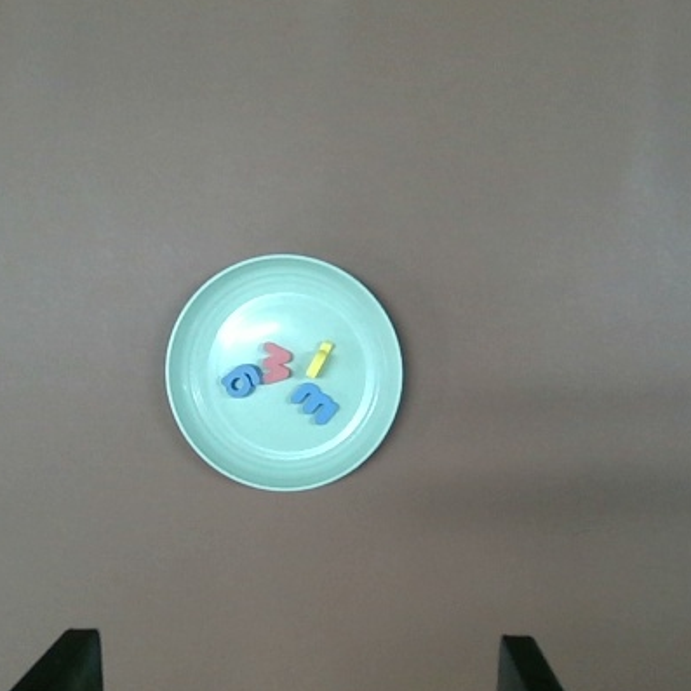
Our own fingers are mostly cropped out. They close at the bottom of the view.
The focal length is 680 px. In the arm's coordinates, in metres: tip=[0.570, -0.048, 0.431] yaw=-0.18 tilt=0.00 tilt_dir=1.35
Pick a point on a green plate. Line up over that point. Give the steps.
Green plate: pixel (272, 432)
Going straight down, the gripper lands at: (333, 442)
Offset right in the image ~ -0.054 m
Offset up in the image ~ 0.010 m
Image right, in the arm's axes = (cos(yaw), sin(yaw)) = (cos(-0.18), sin(-0.18)) = (0.984, -0.179)
Image up, in the arm's axes = (-sin(yaw), cos(yaw)) = (0.179, 0.984)
Move = offset right * image right + offset up * image up = -0.054 * (0.984, -0.179) + 0.010 * (0.179, 0.984) = (-0.051, 0.020) m
Target = tip + move = (0.570, -0.048) + (-0.051, 0.020) = (0.519, -0.028) m
Length of the move = sqrt((-0.051)**2 + 0.020**2) = 0.055 m
Already lined up (within 0.02 m)? 0.055 >= 0.02, so no
